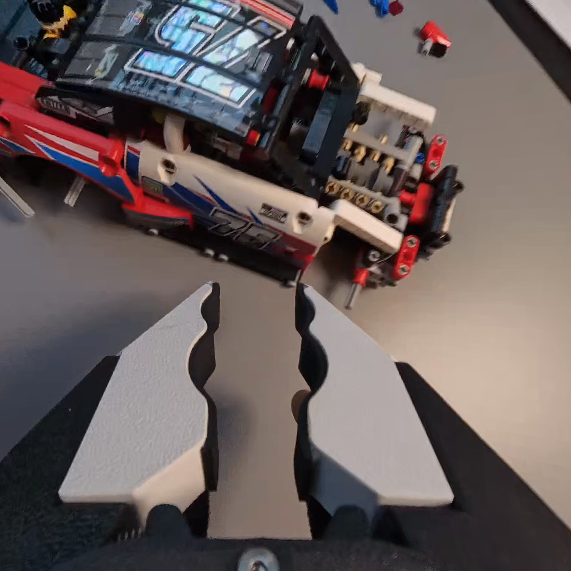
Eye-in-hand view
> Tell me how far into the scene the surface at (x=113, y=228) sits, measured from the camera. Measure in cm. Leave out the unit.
19.4
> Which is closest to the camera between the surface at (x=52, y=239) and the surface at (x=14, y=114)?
surface at (x=14, y=114)
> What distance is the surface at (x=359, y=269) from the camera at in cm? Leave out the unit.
19.4
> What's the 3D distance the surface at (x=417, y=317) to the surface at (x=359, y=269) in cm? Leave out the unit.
4.6
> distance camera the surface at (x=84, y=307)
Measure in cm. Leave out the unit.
17.8
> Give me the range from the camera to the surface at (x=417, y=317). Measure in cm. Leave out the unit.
20.7
